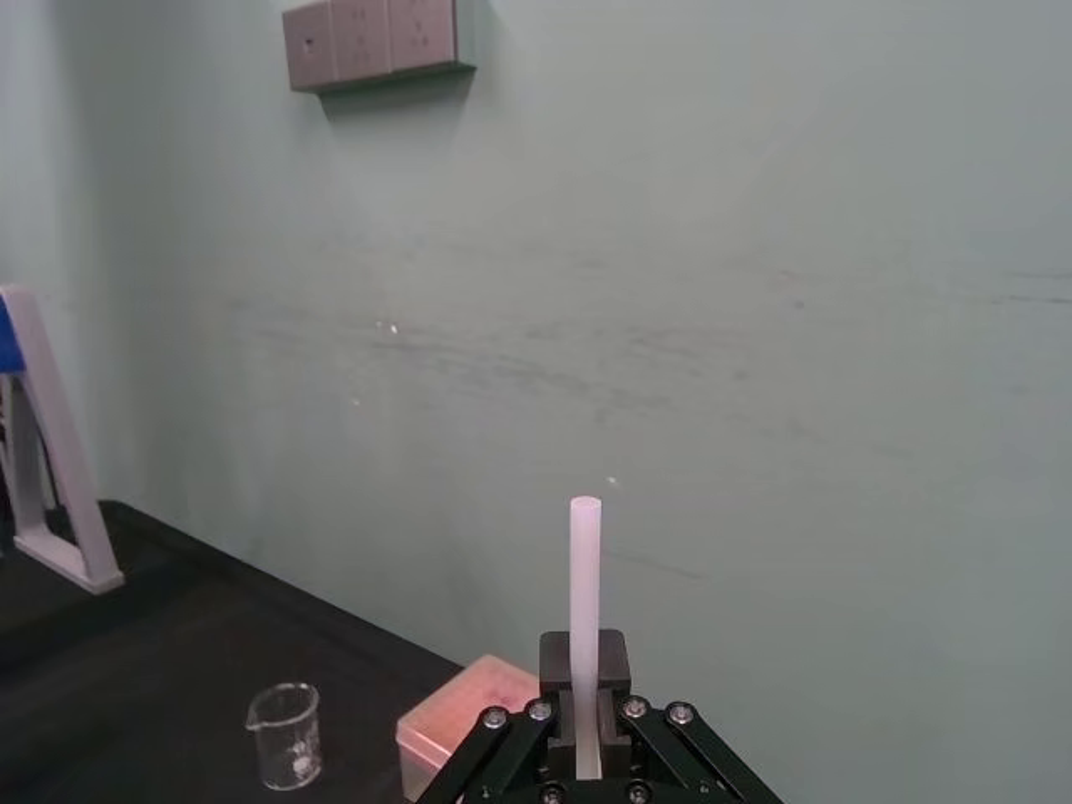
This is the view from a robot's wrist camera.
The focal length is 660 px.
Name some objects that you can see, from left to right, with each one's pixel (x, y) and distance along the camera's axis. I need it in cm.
1. white plastic stand: [34, 401], 57.1 cm
2. glass beaker: [282, 717], 41.1 cm
3. electrical outlet box: [330, 44], 74.8 cm
4. pink plastic box: [429, 732], 37.3 cm

